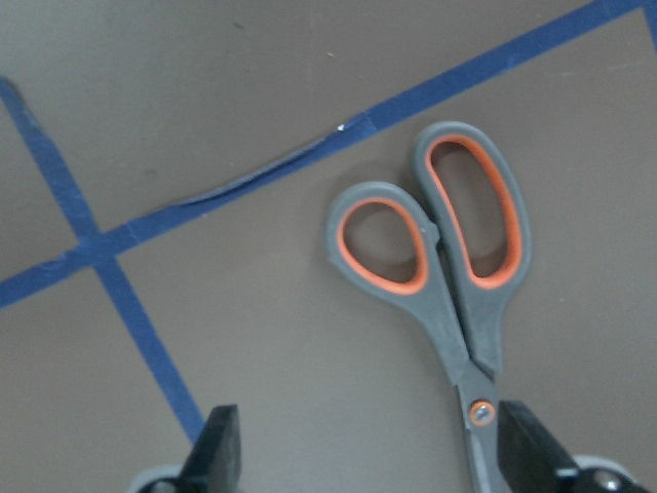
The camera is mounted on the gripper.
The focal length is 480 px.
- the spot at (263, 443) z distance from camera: 21 cm
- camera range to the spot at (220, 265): 19 cm
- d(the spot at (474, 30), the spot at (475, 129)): 4 cm
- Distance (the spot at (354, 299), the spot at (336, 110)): 8 cm
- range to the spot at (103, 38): 18 cm
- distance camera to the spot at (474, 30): 18 cm
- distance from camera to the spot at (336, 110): 19 cm
